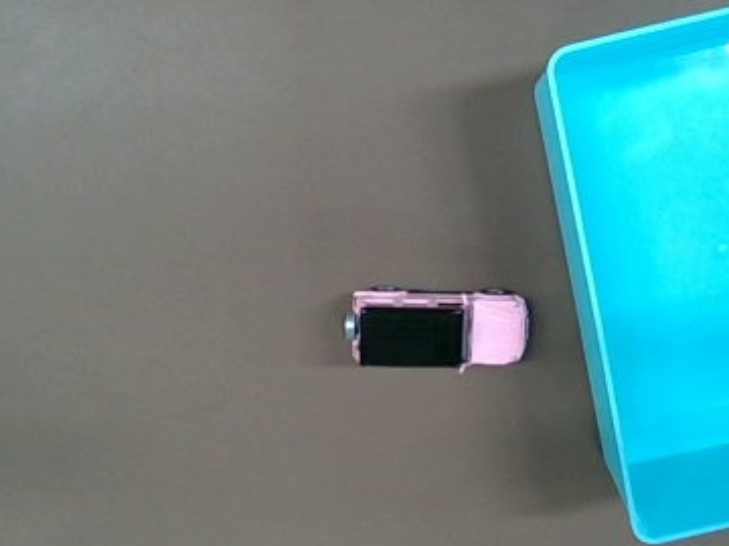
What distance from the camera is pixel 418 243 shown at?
57.7 centimetres

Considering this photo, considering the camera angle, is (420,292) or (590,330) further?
(420,292)

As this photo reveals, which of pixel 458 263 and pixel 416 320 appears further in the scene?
pixel 458 263

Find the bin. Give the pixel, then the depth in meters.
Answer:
(588,312), 0.515 meters

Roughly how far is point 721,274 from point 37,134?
509 mm

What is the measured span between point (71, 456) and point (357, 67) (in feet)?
1.203

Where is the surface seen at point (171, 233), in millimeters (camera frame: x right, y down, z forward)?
(-142, -29, 580)

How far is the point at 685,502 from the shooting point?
1.709ft

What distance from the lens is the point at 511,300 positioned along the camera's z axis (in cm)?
55.4

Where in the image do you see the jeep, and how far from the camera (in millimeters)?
(436, 330), 541 millimeters

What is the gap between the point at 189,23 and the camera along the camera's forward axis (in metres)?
0.558

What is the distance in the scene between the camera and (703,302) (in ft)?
1.881

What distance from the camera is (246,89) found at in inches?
22.17

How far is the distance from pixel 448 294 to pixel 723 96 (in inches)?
9.48

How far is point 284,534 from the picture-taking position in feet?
2.010

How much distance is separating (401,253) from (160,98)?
0.675 ft

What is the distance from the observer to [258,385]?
596 millimetres

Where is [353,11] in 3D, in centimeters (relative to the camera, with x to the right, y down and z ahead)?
(-0.8, -18.3, 55.3)
